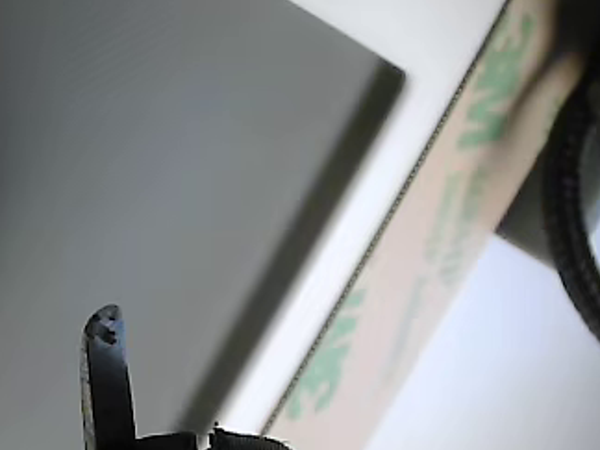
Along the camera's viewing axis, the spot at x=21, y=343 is 6.0 inches out.
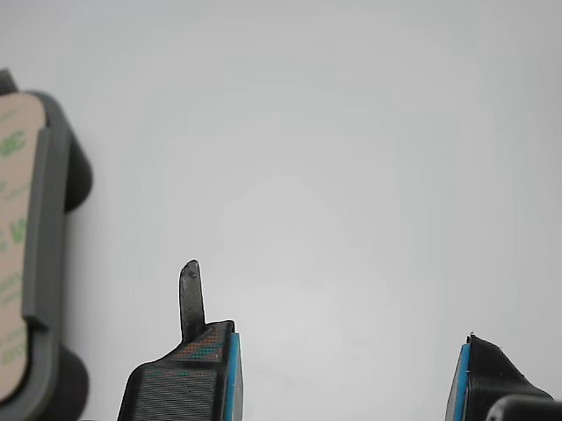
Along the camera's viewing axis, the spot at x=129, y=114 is 13.1 inches out.
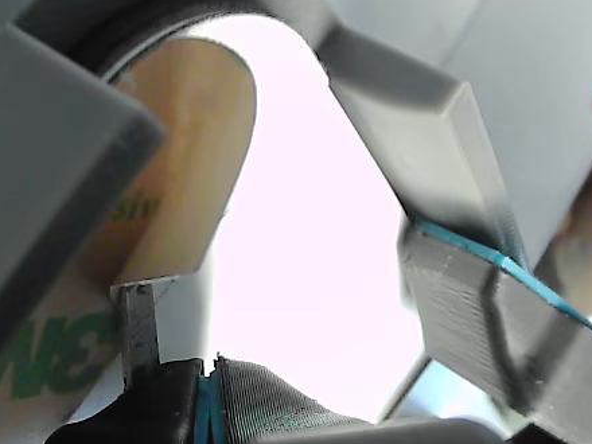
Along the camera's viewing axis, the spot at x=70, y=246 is 3.1 inches out.
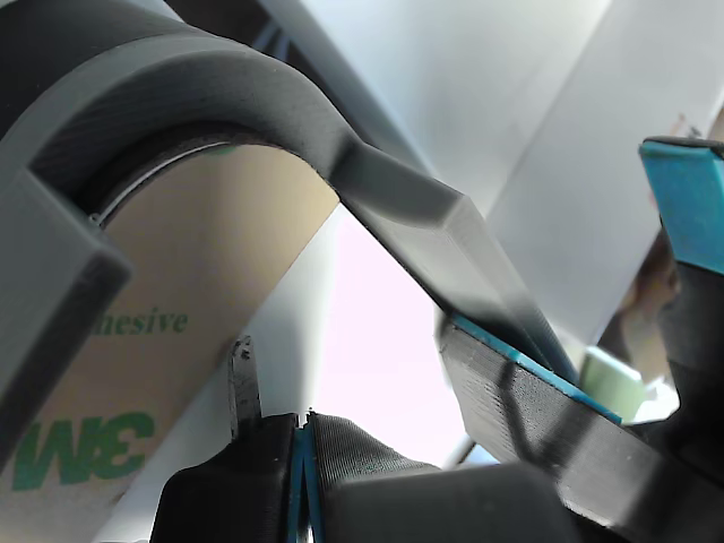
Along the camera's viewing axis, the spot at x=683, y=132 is 12.3 inches out.
